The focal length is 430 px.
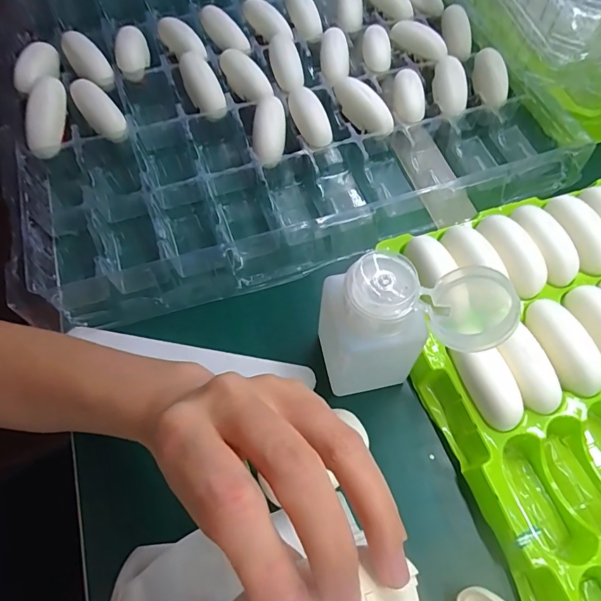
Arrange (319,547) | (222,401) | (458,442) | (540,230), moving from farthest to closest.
1. (540,230)
2. (458,442)
3. (222,401)
4. (319,547)

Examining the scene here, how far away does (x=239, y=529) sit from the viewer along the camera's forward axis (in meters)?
0.11

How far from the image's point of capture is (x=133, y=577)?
23.9 centimetres

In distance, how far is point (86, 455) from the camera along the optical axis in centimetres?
26.8

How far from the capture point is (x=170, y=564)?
238 millimetres

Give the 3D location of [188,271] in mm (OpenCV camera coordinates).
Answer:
(-84, -21, 339)

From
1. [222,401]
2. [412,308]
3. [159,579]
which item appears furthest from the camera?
[159,579]

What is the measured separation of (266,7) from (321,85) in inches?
4.48

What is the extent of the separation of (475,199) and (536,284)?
11.5 cm

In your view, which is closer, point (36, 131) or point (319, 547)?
point (319, 547)

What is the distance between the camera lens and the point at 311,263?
332mm

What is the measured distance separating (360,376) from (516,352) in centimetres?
9.4

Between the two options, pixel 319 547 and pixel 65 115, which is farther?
pixel 65 115

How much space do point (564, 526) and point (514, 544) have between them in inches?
1.94

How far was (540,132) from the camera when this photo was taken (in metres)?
0.39

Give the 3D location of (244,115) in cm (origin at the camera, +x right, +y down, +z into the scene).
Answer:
(-4.7, -16.1, 39.5)

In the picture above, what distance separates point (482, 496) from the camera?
9.56 inches

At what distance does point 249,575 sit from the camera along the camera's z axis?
11.2 cm

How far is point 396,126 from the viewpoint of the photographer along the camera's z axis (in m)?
0.37

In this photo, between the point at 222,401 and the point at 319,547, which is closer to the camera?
the point at 319,547

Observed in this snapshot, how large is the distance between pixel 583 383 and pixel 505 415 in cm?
5.9

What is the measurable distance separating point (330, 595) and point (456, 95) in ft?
1.31

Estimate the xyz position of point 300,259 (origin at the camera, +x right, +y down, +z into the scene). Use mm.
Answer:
(1, -31, 333)
